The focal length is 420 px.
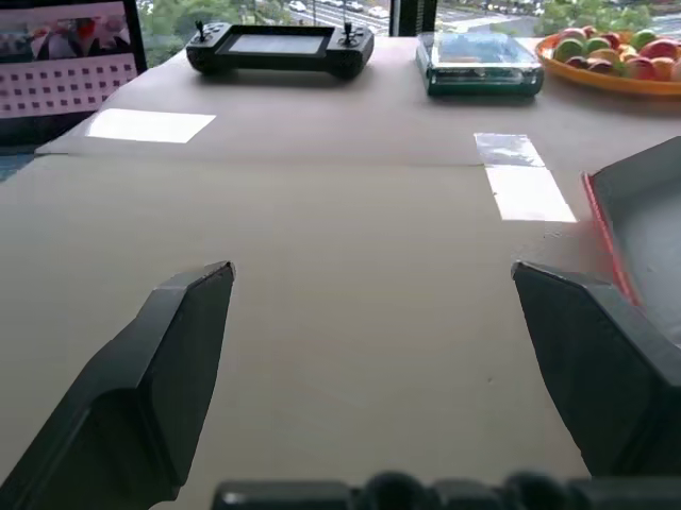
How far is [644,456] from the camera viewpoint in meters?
0.062

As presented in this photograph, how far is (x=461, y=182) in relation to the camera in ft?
0.877

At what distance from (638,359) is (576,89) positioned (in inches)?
17.22

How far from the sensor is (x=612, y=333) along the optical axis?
68mm

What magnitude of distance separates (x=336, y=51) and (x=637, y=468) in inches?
17.62

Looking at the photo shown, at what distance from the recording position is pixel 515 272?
10.3 cm

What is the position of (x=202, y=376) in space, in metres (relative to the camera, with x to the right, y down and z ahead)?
(-0.027, 0.023, 0.080)

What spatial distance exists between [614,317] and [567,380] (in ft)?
0.053

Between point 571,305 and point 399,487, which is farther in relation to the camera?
point 571,305

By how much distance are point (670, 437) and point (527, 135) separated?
31.3 cm

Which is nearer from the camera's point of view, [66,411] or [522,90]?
[66,411]

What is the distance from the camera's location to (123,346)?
6.4 cm

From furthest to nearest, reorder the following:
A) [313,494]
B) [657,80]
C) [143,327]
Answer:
[657,80] → [143,327] → [313,494]

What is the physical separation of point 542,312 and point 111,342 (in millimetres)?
82

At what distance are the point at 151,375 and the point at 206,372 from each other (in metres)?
0.023

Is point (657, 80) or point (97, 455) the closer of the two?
point (97, 455)

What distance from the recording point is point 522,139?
12.75 inches

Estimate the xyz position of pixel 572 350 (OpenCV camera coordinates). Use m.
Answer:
(0.043, 0.017, 0.077)

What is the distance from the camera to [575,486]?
46 millimetres

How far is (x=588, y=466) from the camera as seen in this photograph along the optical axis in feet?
0.231

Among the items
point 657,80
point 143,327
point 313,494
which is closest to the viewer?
point 313,494

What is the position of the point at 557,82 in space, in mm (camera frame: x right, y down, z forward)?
(224, -182, 430)

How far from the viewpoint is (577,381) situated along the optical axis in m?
0.075
